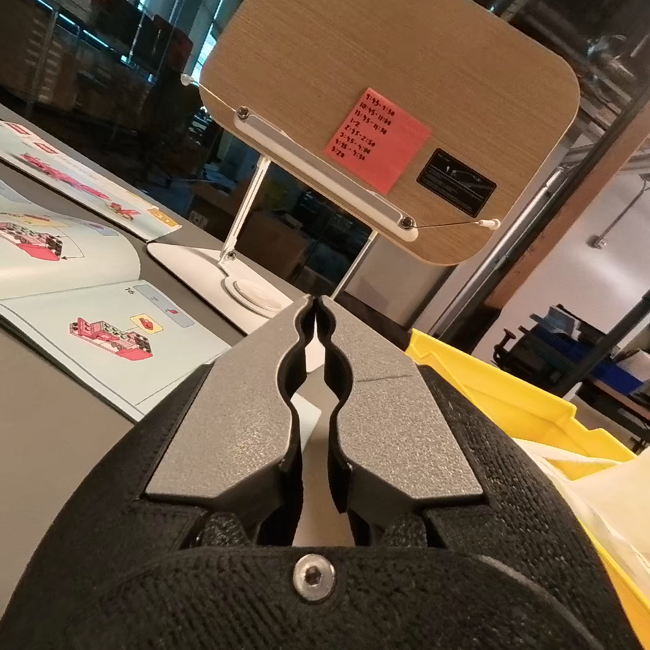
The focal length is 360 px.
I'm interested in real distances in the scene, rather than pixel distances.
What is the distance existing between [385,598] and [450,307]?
443.1cm

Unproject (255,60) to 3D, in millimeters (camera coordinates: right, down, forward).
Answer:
(-71, -267, 362)

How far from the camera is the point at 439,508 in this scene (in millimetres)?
63

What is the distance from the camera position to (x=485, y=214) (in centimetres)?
35.7

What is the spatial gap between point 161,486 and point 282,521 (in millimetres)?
140

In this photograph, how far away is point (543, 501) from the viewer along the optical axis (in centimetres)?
6.4

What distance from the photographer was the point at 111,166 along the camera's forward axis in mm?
3140

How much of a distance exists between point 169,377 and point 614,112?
4.23 m

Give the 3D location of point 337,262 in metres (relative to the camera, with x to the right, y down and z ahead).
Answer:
(0.143, -0.759, 4.352)

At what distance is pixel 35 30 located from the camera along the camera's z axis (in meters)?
2.67

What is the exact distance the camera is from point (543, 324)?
7.551 ft

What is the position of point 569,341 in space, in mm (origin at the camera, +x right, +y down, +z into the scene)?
(1421, 101, 2110)

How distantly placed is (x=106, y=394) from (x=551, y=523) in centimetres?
20.1

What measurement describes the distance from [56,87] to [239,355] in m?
4.25

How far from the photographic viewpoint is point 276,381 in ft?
0.30

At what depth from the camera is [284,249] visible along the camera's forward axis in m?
2.83

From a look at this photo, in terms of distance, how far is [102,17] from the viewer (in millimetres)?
3159

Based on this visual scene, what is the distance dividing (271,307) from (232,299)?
0.05 m
